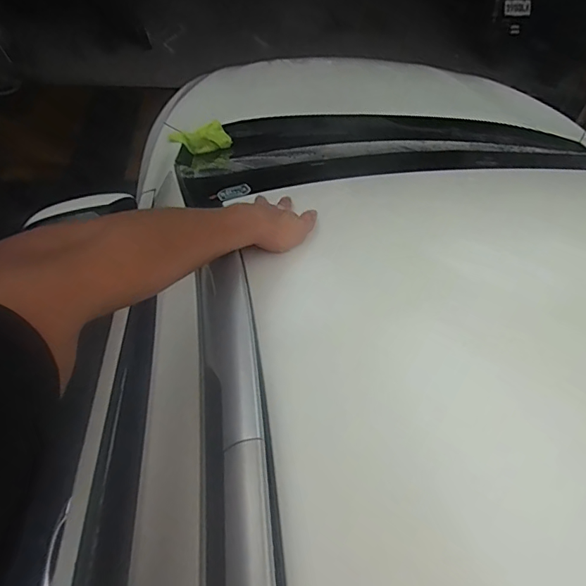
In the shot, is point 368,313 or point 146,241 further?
point 368,313

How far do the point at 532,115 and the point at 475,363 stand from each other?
1.36m

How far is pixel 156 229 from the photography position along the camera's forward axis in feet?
1.16

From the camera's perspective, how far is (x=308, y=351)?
0.94m

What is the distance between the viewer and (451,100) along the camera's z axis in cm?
193.8

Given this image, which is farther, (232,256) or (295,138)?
(295,138)

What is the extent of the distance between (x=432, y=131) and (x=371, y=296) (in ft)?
3.96

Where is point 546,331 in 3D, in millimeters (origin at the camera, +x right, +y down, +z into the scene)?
(509, 77, 914)

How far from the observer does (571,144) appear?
1678 mm

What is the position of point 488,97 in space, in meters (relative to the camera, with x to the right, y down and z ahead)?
(0.828, -0.828, 1.926)

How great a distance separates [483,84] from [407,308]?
4.982ft

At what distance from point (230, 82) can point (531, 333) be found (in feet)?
5.51

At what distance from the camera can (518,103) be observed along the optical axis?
1.87 meters

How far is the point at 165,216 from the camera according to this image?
368mm

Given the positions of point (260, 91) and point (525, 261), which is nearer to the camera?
point (525, 261)

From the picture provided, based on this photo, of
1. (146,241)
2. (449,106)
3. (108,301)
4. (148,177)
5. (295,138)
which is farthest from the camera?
(449,106)

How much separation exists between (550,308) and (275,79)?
1631 millimetres

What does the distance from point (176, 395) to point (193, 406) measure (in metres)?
0.04

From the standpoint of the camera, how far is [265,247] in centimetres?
52.0

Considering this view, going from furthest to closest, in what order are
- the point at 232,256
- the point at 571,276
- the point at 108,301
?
the point at 571,276 > the point at 232,256 > the point at 108,301

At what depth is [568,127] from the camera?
68.04 inches

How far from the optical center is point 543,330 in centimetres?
91.6

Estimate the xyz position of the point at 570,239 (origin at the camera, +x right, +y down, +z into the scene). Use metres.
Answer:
(0.531, -0.103, 0.869)
